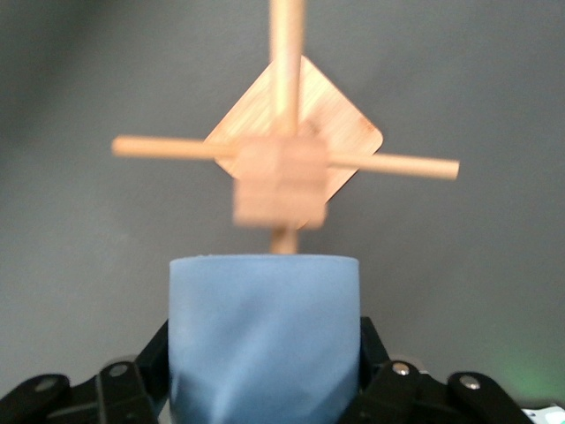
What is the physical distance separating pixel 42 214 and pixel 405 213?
0.481 meters

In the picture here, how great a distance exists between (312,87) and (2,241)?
1.518 ft

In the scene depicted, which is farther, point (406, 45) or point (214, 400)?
point (406, 45)

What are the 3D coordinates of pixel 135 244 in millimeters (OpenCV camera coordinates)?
(-202, 42, 460)

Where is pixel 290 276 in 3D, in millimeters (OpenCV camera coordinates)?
(1, 19, 102)

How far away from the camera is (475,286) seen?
0.463 meters

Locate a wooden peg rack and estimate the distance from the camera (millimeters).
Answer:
[281,181], 92 millimeters

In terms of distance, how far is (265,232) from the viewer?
1.485 feet

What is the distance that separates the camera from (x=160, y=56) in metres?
0.408

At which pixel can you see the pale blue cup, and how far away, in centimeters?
[265,336], 9.9 centimeters

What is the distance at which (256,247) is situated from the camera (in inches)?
18.00

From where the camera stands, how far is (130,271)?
468 millimetres

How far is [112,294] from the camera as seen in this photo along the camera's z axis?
47.6cm

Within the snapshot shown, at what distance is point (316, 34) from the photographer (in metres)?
0.400

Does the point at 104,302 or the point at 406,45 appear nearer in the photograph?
the point at 406,45

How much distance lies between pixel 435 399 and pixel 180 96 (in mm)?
411

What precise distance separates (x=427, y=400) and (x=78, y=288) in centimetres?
50.4

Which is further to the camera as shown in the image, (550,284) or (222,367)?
(550,284)

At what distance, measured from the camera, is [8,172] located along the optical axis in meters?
0.442
